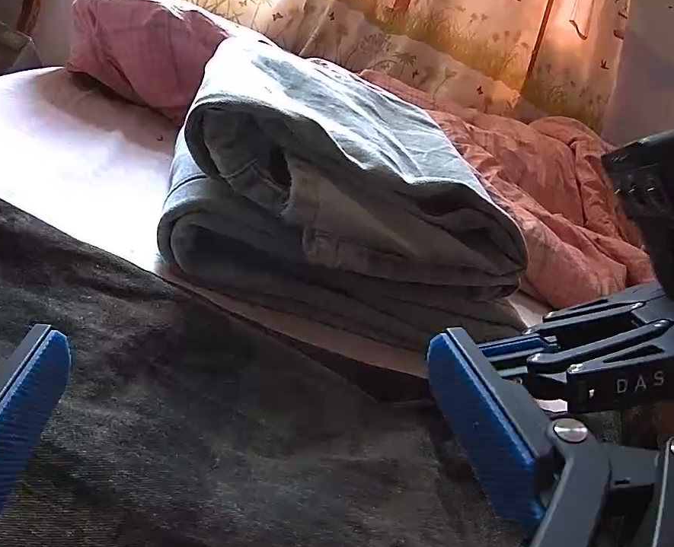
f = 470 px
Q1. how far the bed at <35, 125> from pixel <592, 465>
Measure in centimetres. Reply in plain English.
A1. I'd say 48.3 cm.

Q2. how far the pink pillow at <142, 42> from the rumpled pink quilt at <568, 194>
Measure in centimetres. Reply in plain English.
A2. I'd say 89.5 cm.

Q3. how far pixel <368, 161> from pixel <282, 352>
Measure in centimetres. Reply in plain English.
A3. I'd say 13.0 cm.

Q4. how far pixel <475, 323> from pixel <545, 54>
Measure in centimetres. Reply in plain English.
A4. I'd say 139.4 cm.

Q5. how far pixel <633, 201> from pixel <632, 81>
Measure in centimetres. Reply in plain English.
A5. I'd say 175.6 cm.

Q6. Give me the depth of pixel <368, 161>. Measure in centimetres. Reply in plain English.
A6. Around 27.5 cm.

